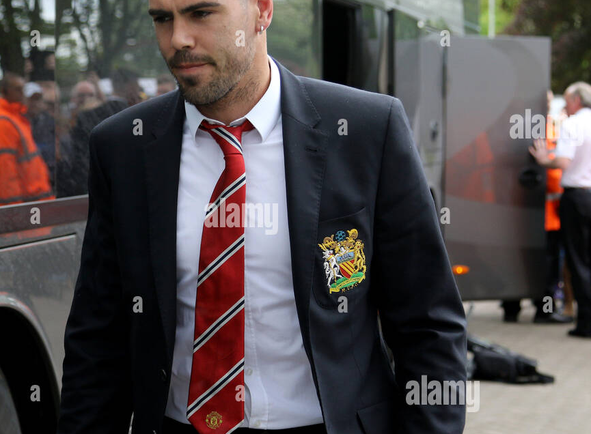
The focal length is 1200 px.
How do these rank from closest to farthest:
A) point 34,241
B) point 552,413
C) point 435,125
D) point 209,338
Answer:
1. point 209,338
2. point 34,241
3. point 552,413
4. point 435,125

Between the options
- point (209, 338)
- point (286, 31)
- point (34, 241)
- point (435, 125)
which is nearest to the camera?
point (209, 338)

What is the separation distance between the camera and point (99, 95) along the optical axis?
4.39 meters

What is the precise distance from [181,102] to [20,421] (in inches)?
77.7

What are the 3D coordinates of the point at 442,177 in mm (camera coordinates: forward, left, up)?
(10377, -1262, 343)

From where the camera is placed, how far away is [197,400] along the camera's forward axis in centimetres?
236

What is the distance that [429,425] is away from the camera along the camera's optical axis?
239 cm

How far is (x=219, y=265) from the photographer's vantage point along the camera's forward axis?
234cm

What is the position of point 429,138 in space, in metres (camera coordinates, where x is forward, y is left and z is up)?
(9.90, -1.10, 0.65)

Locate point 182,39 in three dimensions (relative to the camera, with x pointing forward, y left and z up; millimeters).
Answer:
(2246, 212, 333)

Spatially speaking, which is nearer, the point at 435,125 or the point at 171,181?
the point at 171,181

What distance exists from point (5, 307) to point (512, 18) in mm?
28350

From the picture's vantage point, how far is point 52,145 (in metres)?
4.03

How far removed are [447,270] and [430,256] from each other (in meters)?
0.05

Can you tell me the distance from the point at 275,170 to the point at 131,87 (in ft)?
7.74

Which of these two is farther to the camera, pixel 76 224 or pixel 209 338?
pixel 76 224

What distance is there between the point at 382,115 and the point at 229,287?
473 mm

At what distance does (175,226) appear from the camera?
238 cm

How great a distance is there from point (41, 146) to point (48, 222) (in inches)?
10.5

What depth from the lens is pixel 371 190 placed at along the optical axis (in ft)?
7.90

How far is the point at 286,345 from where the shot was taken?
7.75 ft

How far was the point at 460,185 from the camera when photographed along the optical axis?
10556 millimetres

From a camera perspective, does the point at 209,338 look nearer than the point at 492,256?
Yes
